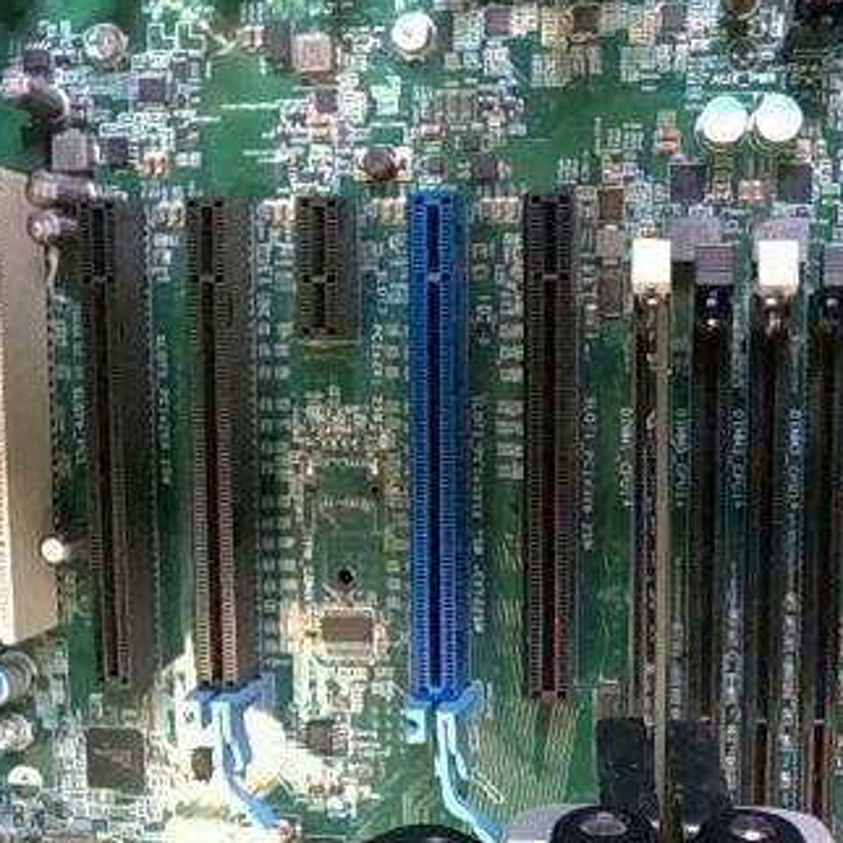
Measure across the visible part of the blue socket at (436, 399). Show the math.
True size ~ 9.0 cm
Edges: (434, 192), (439, 705)
Size in the image = sqrt((439 - 434)**2 + (705 - 192)**2) = 513 px
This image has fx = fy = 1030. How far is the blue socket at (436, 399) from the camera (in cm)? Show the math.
Depth = focal length * true size / size in the image = 1030 * 9.0 / 513 = 18.1 cm
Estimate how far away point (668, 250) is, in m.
0.173
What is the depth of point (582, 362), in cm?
18.7
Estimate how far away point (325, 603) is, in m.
0.195
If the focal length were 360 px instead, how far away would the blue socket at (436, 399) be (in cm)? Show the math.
Depth = focal length * true size / size in the image = 360 * 9.0 / 513 = 6.3 cm
